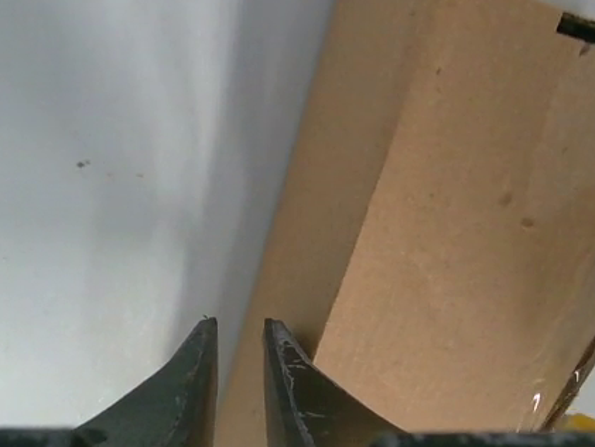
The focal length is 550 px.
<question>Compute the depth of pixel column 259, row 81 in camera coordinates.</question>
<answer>Roughly 15 cm</answer>
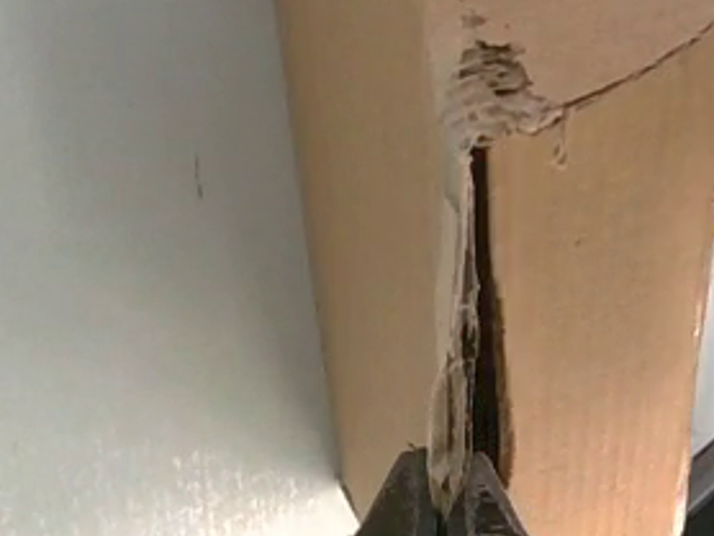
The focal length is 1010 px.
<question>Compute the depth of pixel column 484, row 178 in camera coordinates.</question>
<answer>Roughly 12 cm</answer>
